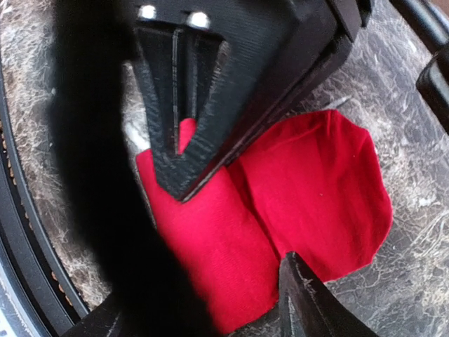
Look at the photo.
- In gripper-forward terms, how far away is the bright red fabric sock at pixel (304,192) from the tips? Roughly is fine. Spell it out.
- three centimetres
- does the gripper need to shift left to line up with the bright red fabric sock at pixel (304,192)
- no
